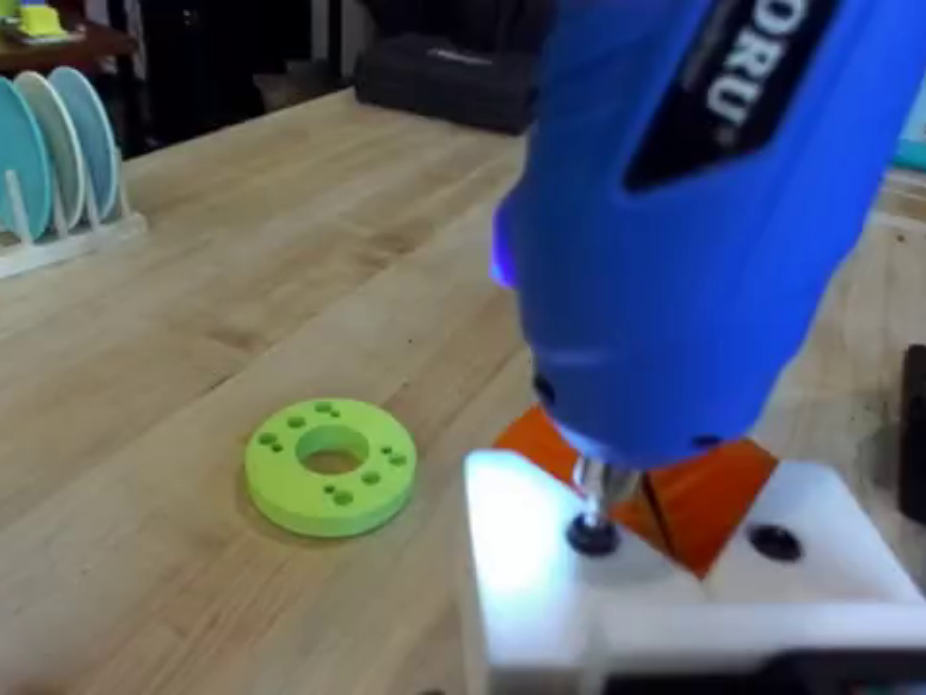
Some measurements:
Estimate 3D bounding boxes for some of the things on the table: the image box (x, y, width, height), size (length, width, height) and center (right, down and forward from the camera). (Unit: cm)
- green round disc: [243, 398, 174, 139], [8.6, 8.1, 2.0], [-6.9, 6.5, 36.7] cm

